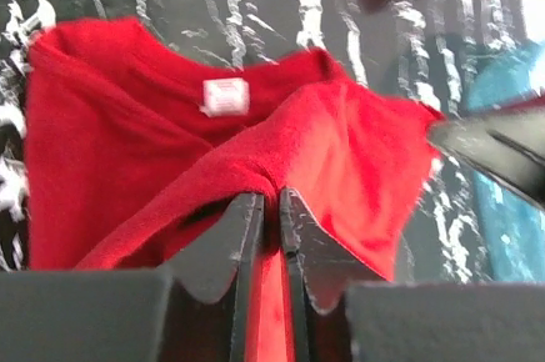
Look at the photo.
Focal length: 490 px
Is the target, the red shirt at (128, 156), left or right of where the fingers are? I'd say left.
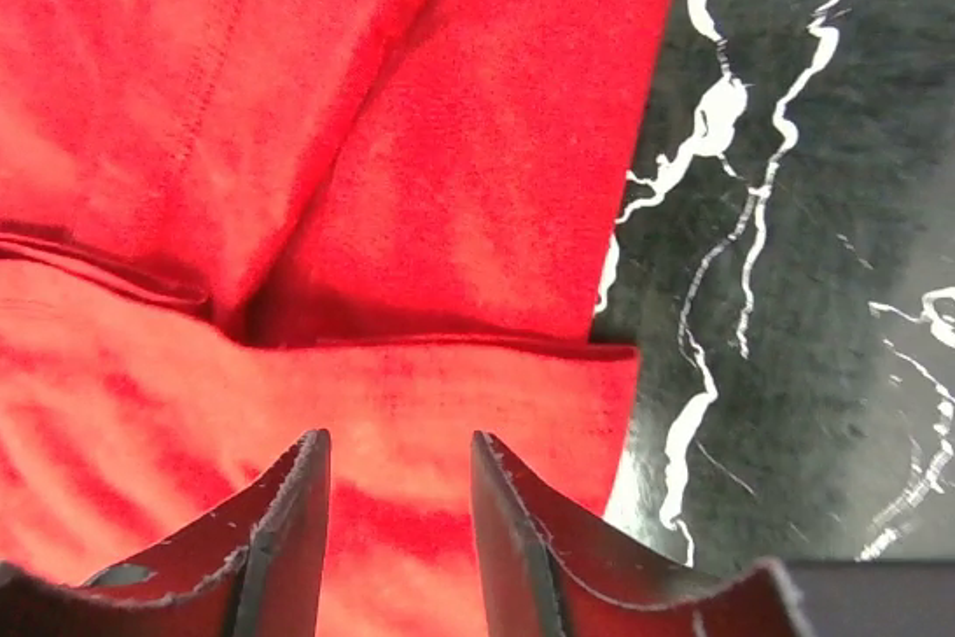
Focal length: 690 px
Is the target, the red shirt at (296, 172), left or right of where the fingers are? I'd say left.
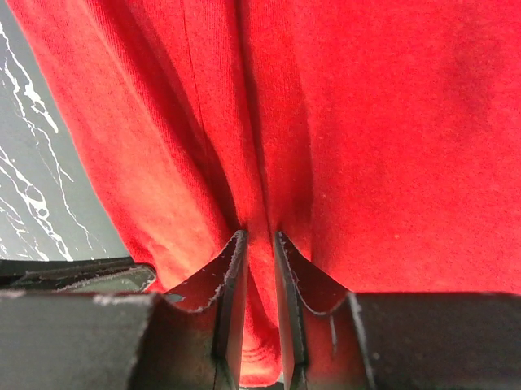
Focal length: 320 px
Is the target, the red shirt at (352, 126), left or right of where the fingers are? I'd say right.
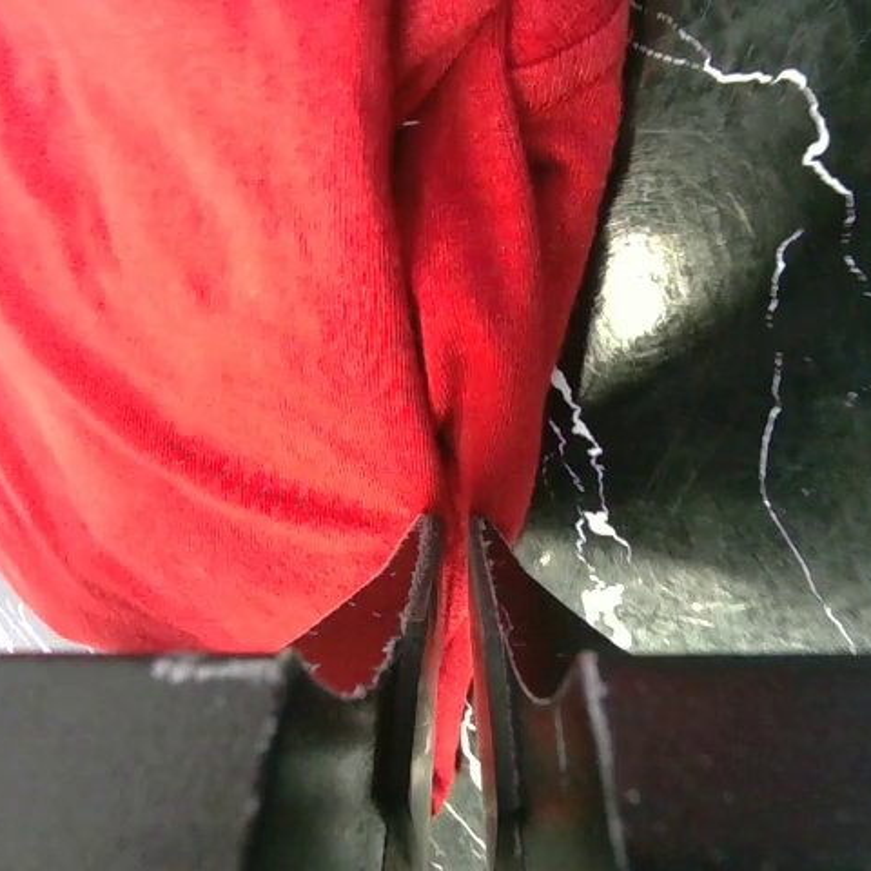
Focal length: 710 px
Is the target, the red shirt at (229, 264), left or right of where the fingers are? I'd say left.
